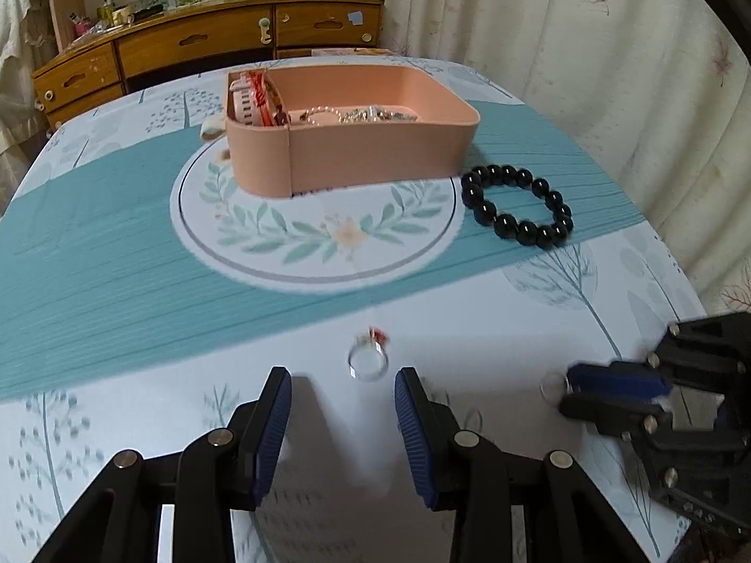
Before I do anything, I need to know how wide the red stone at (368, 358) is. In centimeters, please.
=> 1.7 cm
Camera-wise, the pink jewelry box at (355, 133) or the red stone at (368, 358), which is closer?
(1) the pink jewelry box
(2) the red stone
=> (2)
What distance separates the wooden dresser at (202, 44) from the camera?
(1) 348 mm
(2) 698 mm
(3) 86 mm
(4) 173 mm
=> (2)
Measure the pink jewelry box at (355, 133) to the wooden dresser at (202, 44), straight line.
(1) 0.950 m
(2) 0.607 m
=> (1)
